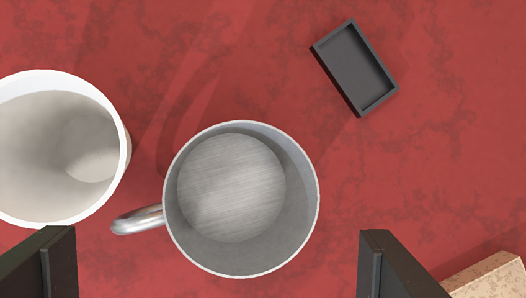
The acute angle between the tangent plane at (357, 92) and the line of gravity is 90 deg.
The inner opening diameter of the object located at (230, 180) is 9.2 centimeters.
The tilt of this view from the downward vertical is 9 deg.
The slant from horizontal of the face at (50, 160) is 84 deg.
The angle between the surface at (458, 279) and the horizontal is 90 deg.
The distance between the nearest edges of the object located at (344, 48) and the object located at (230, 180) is 7.0 centimeters.
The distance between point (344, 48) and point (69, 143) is 22.2 centimeters.
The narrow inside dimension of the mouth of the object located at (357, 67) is 3.3 centimeters.
